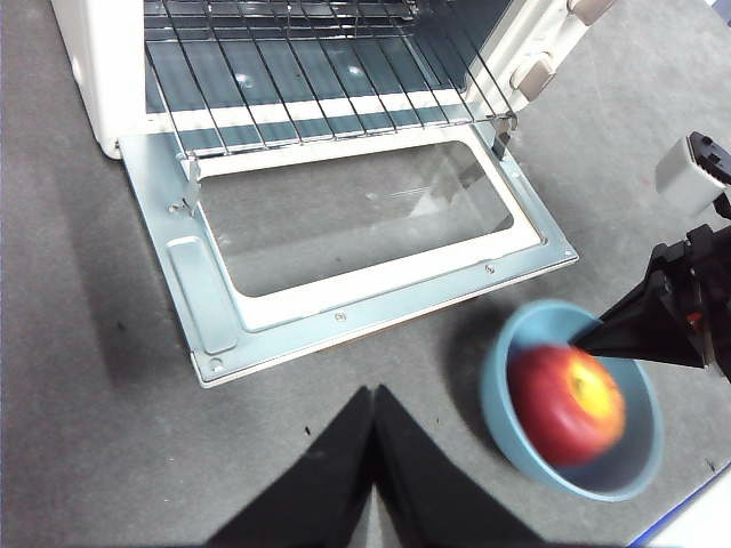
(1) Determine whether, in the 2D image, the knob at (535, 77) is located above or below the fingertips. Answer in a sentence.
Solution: In the 2D image, the knob at (535, 77) is above the fingertips.
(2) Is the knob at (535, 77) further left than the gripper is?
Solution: No
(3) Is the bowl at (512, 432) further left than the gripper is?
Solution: No
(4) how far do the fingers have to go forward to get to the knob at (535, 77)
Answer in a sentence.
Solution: The knob at (535, 77) lies ahead of the gripper tips, along the gripper axis, by 35.7 cm.
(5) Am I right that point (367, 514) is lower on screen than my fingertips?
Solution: Yes.
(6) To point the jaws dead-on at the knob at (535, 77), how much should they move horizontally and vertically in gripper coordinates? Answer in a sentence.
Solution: In the tool frame, pointing the fingers straight at the knob at (535, 77) calls for a shift of 13.2 cm right and 7.3 cm up.
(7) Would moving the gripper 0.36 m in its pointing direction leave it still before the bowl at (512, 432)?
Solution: No
